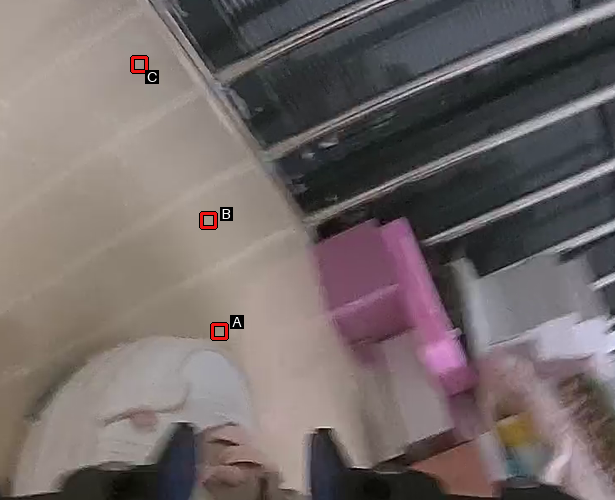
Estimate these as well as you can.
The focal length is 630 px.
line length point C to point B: 157 millimeters
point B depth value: 522 millimeters
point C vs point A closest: Point A
